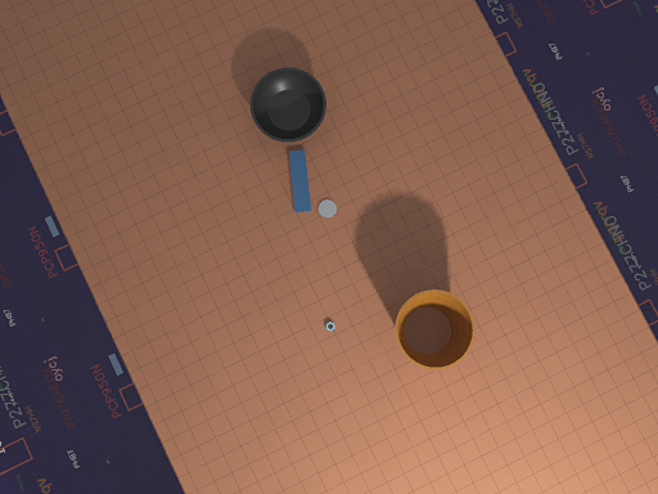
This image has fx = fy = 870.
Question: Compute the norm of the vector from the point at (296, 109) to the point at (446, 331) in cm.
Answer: 32.5 cm

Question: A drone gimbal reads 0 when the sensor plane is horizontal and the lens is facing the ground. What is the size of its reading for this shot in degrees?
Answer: 6 degrees

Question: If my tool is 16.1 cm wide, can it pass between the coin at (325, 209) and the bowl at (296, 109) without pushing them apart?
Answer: no

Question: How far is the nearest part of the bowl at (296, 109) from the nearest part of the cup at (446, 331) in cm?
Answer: 23.2 cm

